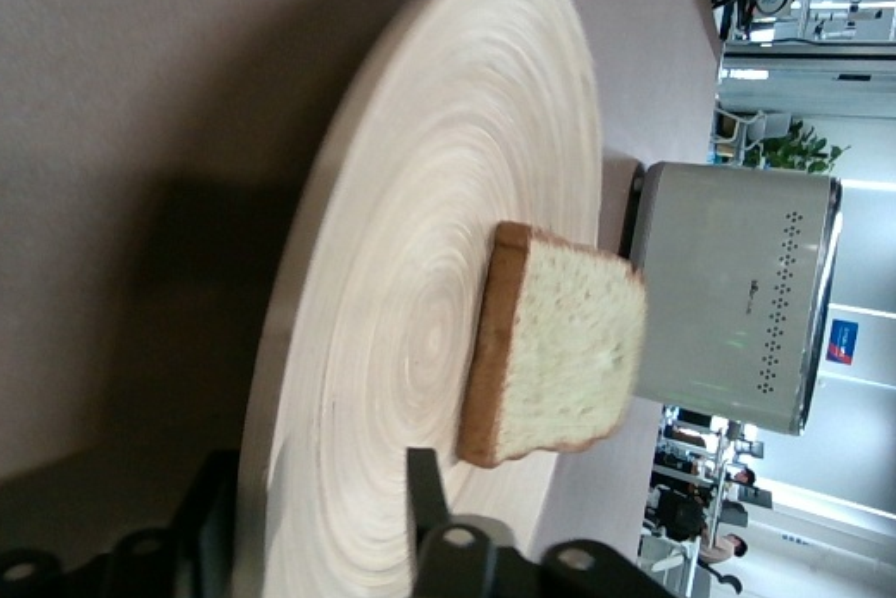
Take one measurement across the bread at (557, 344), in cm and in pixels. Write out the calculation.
Physical span ~ 10.3 cm
Opposite edges: (538, 448), (577, 245)
Span in pixels = sqrt((577 - 538)**2 + (448 - 245)**2) = 207 px
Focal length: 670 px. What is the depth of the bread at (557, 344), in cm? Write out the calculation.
Distance = focal length * physical span / span in pixels = 670 * 10.3 / 207 = 33.3 cm
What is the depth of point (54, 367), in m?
0.15
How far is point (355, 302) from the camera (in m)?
0.19
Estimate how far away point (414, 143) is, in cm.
20.8
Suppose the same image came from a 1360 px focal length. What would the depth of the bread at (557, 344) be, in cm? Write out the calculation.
Distance = focal length * physical span / span in pixels = 1360 * 10.3 / 207 = 67.7 cm
